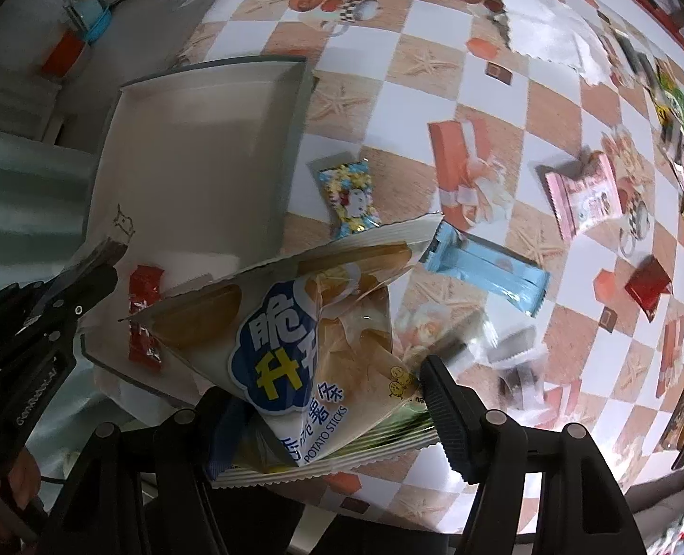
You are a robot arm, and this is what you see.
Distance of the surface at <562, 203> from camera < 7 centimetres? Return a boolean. false
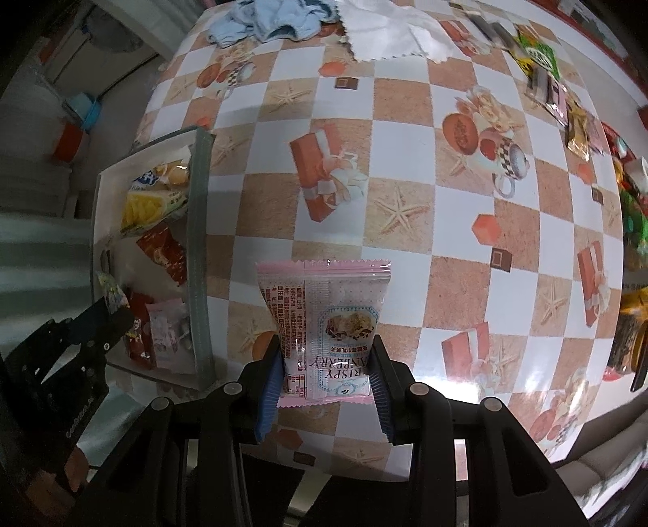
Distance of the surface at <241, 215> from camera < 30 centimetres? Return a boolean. true
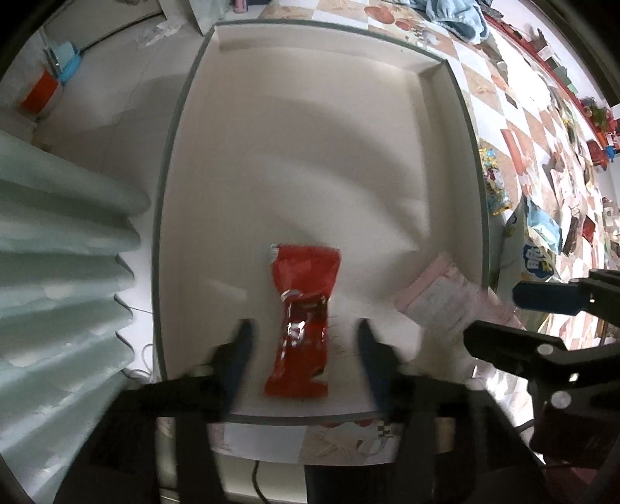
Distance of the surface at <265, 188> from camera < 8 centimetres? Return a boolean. false
